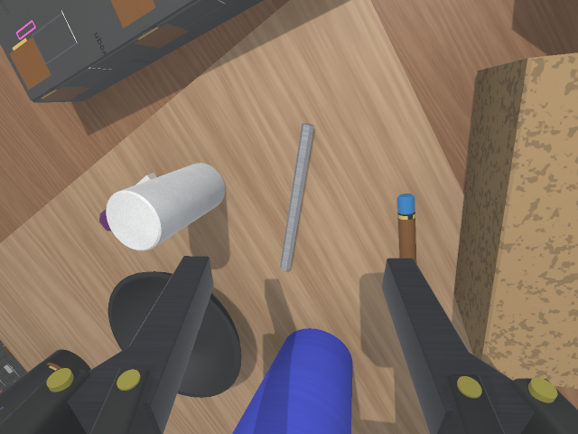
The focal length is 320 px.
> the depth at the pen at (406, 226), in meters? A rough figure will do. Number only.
0.15
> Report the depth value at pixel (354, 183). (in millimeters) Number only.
160
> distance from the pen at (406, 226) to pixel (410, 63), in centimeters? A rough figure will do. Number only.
7
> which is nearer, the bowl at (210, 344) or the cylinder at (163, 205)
cylinder
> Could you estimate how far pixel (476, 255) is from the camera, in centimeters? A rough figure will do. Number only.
12
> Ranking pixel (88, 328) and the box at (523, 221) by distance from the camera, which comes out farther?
pixel (88, 328)
